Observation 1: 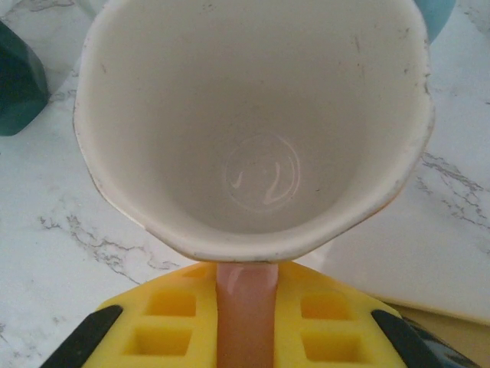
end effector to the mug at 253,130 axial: 6.1 centimetres
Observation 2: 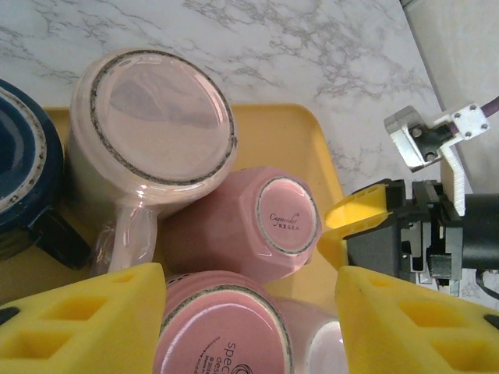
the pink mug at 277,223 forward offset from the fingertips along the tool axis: 7.5 centimetres
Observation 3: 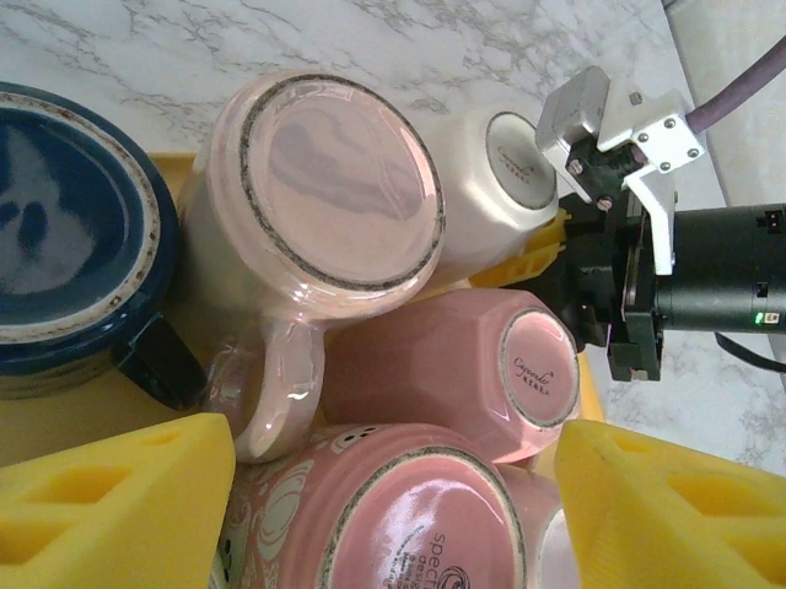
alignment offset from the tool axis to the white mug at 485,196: right by 3.5 centimetres, up by 1.1 centimetres
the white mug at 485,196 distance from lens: 19.3 centimetres
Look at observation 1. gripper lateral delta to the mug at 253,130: right by 0.2 centimetres
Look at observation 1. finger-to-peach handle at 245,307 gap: 2.1 centimetres
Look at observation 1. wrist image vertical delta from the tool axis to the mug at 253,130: up by 2.6 centimetres
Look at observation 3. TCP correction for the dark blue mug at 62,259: left by 9.3 centimetres, up by 1.6 centimetres
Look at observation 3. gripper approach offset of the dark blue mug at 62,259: 4.9 centimetres
